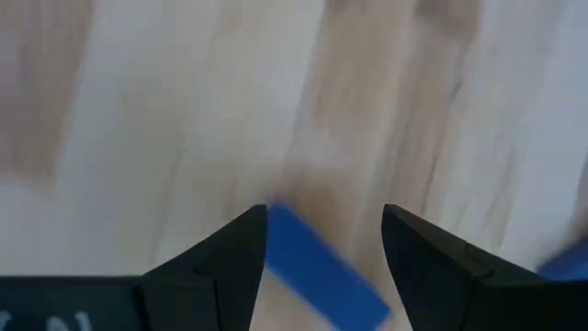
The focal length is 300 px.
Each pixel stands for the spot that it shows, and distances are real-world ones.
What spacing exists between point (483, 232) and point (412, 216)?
97 mm

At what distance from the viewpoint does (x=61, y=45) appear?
0.114 metres

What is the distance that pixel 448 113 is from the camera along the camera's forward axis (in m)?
0.155

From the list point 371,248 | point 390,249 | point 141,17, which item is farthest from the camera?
point 371,248

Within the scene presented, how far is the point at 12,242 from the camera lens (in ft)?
0.369

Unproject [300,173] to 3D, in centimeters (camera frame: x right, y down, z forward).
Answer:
(0.2, 0.3, 13.8)

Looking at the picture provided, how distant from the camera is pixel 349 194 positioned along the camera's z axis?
5.66 inches

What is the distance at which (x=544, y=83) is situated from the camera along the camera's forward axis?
0.169 m

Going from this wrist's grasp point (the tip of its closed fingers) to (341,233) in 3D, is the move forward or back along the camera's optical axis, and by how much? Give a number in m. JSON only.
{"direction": "forward", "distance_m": 0.034}

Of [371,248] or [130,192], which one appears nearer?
[130,192]

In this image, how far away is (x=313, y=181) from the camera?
0.457ft

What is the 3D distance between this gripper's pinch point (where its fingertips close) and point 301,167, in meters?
0.035

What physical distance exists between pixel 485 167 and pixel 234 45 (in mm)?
144

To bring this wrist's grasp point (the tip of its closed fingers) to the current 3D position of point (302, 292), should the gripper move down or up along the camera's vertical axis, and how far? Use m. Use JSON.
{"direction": "down", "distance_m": 0.034}

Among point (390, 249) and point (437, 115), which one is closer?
point (390, 249)

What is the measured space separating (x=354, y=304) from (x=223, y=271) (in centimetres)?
8.9

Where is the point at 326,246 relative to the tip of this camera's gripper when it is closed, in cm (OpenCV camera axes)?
(0.2, 1.7, 2.3)

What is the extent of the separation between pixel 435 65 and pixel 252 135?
0.101 meters

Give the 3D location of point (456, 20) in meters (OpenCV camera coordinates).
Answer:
(0.084, -0.077, 0.155)

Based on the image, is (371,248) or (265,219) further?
(371,248)

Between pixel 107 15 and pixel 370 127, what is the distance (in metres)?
0.123

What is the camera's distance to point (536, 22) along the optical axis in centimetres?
16.7

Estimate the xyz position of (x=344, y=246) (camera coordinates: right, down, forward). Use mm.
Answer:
(23, 38, 144)

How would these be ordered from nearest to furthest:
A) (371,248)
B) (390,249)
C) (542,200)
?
(390,249) → (371,248) → (542,200)

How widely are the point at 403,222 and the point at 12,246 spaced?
0.143m

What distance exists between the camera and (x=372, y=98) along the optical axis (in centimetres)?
14.5

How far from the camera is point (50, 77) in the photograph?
0.114 meters
